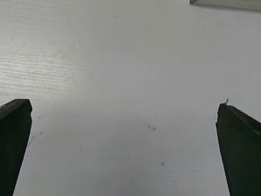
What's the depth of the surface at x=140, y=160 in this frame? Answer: The depth is 0.372 m.
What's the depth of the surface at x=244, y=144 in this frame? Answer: The depth is 0.112 m.
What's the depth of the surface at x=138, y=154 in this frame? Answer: The depth is 0.372 m.
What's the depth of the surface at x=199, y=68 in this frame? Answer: The depth is 0.387 m.
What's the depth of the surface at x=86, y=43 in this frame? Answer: The depth is 0.360 m.
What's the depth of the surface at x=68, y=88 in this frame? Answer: The depth is 0.356 m.
